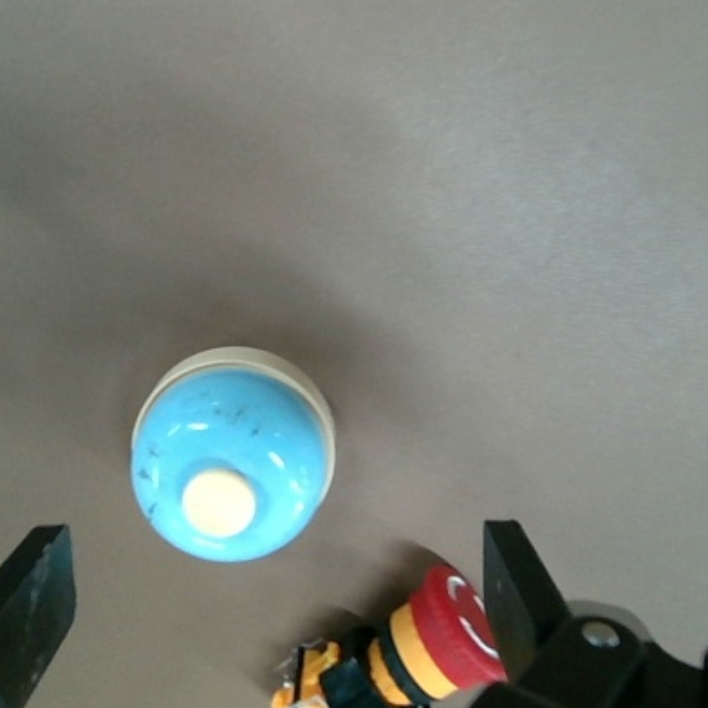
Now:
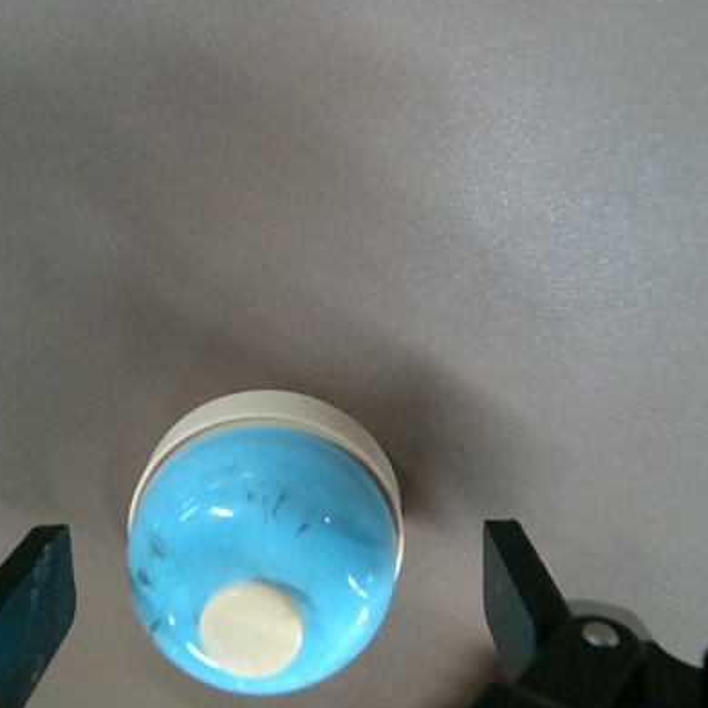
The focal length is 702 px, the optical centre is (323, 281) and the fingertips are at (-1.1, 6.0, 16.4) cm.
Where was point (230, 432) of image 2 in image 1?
[208, 371]
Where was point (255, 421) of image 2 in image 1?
[227, 364]
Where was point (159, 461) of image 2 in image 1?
[157, 396]
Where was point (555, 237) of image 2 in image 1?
[456, 231]
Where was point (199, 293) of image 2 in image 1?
[189, 265]
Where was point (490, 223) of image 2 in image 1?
[408, 219]
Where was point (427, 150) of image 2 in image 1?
[362, 168]
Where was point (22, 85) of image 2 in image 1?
[51, 128]
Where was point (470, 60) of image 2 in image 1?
[397, 105]
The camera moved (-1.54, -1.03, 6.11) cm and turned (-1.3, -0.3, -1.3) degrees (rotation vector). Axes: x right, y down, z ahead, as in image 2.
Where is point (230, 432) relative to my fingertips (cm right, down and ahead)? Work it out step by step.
Same point in image 1: (208, 371)
Lens distortion: small
Without the rotation = (208, 371) rotated by (1.3, 0.3, 1.3) degrees = (210, 352)
Disparity in y = 352 - 432 = -80 px
Pixels from centre = 352 - 281 = 71 px
Depth = (focal length · move down - pixels from centre · move ahead) / disparity = (702 · (-1.03) - 71 · 6.11) / (-80) = (-723.06 - 433.81) / (-80) = -1156.87 / (-80) = 14.5 cm
Right of the camera = (x - centre x) · depth / focal length = (230 - 323) · 14.5 / 702 = -1.9 cm
Down from the camera = (y - centre y) · depth / focal length = (432 - 281) · 14.5 / 702 = 3.1 cm
From the fingertips = (right, down, depth) - fingertips = (-1.9, 3.1, 14.5) - (-1.1, 6.0, 16.4) = (-0.8, -2.9, -1.9) cm
Between the fingers? no
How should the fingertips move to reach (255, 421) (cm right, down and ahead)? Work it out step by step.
Same point in image 1: (227, 364)
Lens distortion: small
Without the rotation = (227, 364) rotated by (1.3, 0.3, 1.3) degrees = (229, 346)
Disparity in y = 346 - 421 = -75 px
Pixels from centre = 346 - 281 = 65 px
Depth = (focal length · move down - pixels from centre · move ahead) / disparity = (702 · (-1.03) - 65 · 6.11) / (-75) = (-723.06 - 397.15) / (-75) = -1120.21 / (-75) = 14.9 cm
Right of the camera = (x - centre x) · depth / focal length = (255 - 323) · 14.9 / 702 = -1.4 cm
Down from the camera = (y - centre y) · depth / focal length = (421 - 281) · 14.9 / 702 = 3.0 cm
From the fingertips = (right, down, depth) - fingertips = (-1.4, 3.0, 14.9) - (-1.1, 6.0, 16.4) = (-0.3, -3.0, -1.5) cm
Between the fingers? no
